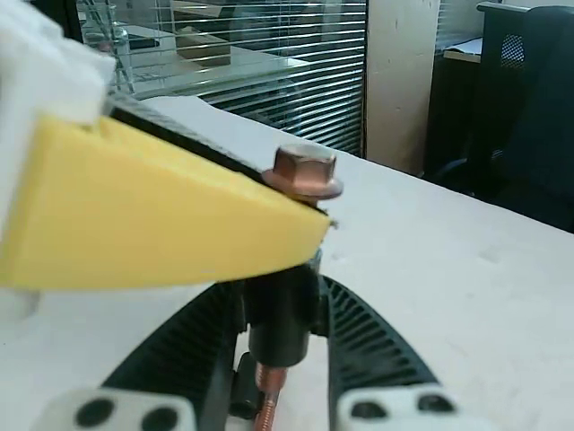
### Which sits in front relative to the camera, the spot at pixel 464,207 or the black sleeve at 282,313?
The black sleeve at 282,313

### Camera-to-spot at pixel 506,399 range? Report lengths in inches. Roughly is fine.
10 inches

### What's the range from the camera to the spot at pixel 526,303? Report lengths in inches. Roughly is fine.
12 inches

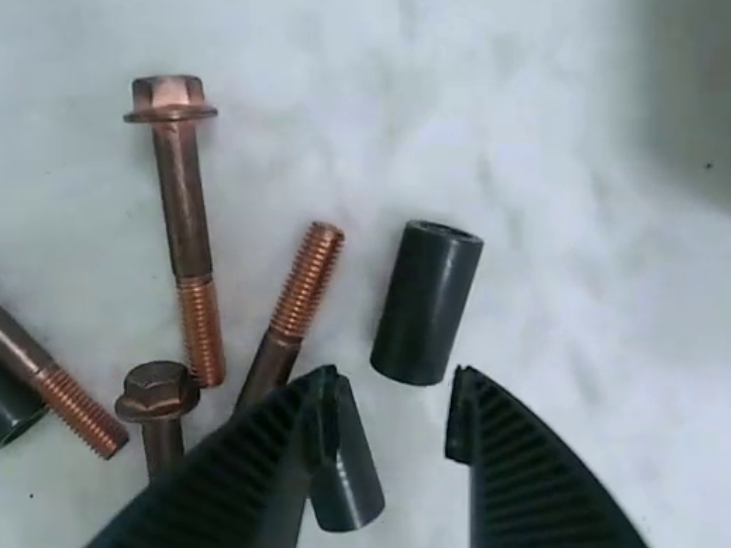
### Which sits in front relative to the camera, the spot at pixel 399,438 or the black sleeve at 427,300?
The black sleeve at 427,300

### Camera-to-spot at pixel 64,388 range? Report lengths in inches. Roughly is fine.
7 inches

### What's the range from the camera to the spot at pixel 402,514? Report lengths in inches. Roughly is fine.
7 inches

